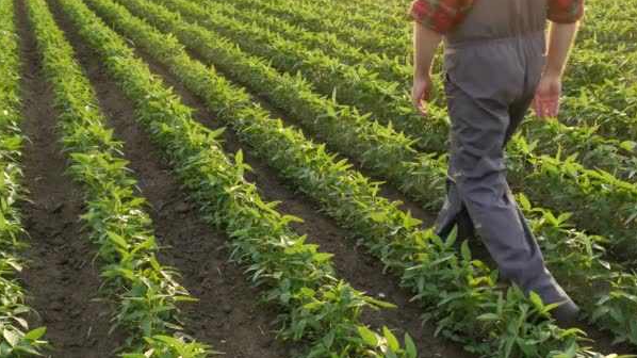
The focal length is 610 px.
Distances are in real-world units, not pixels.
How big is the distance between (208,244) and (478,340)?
6.40 ft

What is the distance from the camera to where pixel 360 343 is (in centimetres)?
280

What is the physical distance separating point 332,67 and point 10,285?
4.60m

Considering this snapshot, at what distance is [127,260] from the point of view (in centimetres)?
335

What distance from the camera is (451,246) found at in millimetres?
3546

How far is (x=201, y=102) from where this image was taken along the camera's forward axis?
7.24 metres

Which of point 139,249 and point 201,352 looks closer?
point 201,352

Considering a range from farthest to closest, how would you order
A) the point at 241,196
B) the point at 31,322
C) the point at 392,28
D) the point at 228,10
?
the point at 228,10, the point at 392,28, the point at 241,196, the point at 31,322

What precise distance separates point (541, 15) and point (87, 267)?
10.0 feet

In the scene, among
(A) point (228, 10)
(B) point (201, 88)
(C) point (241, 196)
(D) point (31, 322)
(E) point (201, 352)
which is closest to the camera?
(E) point (201, 352)

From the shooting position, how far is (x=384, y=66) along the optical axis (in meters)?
7.27

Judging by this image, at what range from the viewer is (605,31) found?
8993 millimetres

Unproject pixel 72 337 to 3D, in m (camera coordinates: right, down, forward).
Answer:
(-1.33, 0.86, 3.30)

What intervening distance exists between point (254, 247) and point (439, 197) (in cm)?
152

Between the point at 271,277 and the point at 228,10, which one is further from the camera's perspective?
the point at 228,10

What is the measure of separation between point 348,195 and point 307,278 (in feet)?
3.78

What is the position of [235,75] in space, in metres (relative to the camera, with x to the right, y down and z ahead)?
(-1.12, -1.40, 8.24)

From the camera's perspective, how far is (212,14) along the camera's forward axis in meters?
11.7

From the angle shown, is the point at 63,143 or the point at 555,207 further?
the point at 63,143

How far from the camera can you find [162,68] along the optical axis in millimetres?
8981

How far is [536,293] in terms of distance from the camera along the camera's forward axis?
2936 mm

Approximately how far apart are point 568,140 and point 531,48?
201cm

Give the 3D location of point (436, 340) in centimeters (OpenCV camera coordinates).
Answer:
(61, 83, 314)
